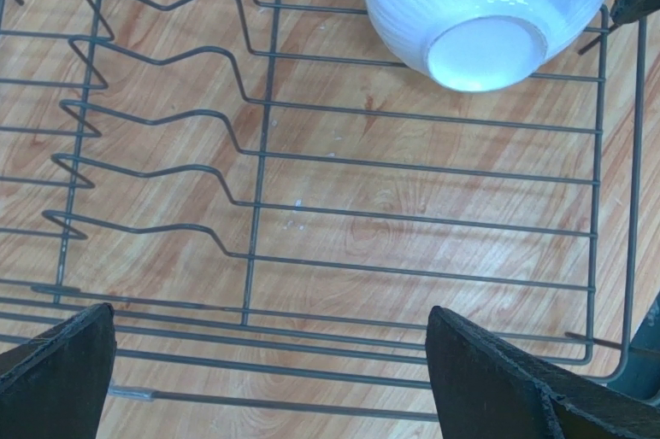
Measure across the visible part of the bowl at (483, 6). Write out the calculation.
Physical size ≈ 10.4 cm
Edge pixels: (369, 16), (592, 16)
Size in pixels = 592 - 369 = 223 px
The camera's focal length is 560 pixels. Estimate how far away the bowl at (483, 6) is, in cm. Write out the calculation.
Distance from the camera = focal length × physical size / size in pixels = 560 × 10.4 / 223 = 26.1 cm
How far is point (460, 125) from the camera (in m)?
0.342
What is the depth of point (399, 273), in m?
0.335
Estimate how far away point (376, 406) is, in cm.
33.0
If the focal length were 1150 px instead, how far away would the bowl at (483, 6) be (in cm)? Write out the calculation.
Distance from the camera = focal length × physical size / size in pixels = 1150 × 10.4 / 223 = 53.6 cm
